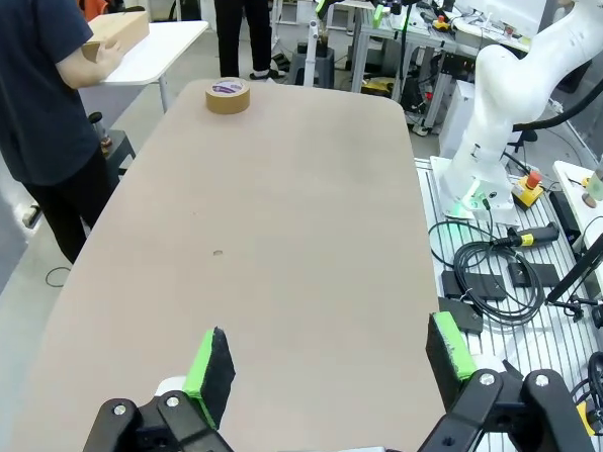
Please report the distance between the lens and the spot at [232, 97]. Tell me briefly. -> About 0.80 metres from the camera.
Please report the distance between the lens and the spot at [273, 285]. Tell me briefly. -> About 0.54 metres from the camera.
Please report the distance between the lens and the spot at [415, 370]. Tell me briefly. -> About 0.47 metres from the camera.
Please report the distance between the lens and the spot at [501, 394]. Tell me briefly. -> About 0.08 metres from the camera.
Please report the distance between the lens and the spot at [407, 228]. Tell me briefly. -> About 0.64 metres from the camera.
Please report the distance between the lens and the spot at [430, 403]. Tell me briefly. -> About 0.43 metres from the camera.
